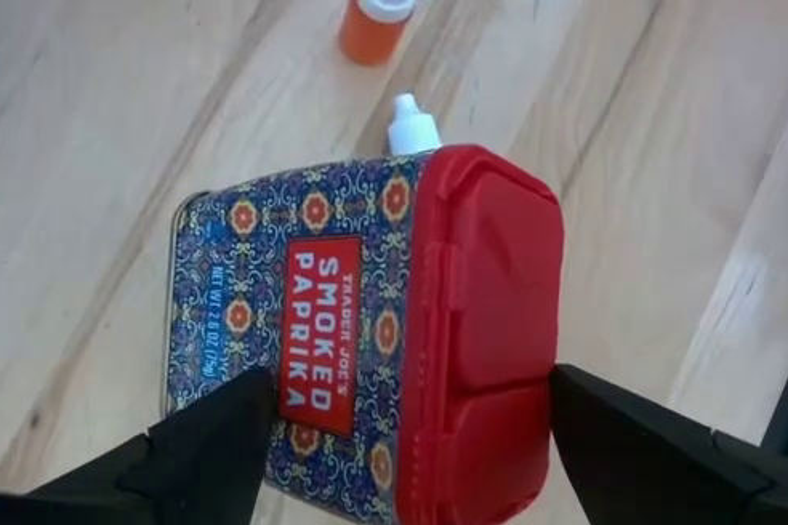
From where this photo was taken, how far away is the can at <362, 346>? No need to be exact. The depth is 9 cm.
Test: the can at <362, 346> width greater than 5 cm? Yes
